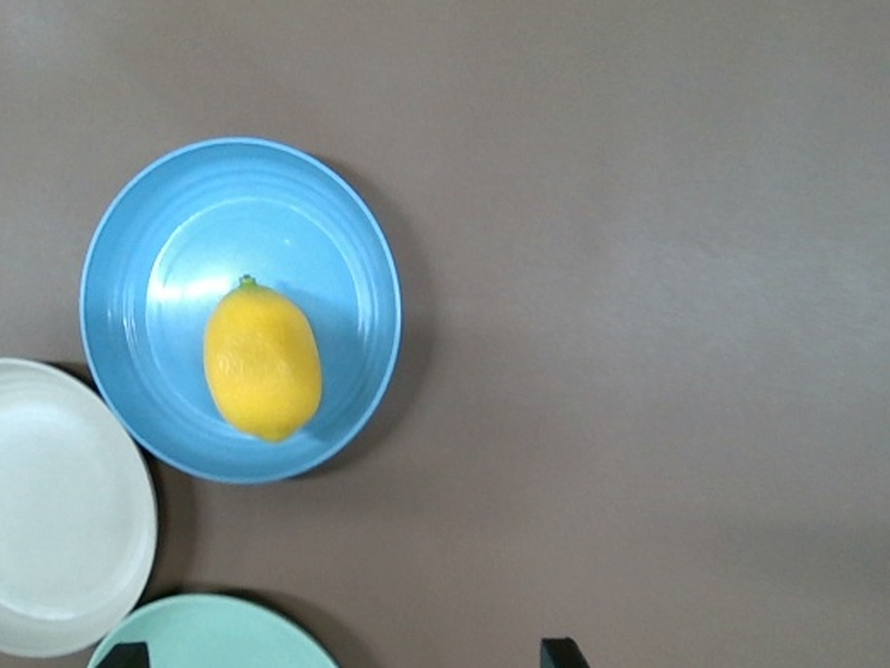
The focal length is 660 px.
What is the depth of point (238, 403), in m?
0.35
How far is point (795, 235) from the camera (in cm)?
34.6
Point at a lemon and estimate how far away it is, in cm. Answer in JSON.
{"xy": [262, 369], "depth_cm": 34.3}
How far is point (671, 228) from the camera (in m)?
0.36
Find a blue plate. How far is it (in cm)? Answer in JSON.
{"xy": [225, 208], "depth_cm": 39.5}
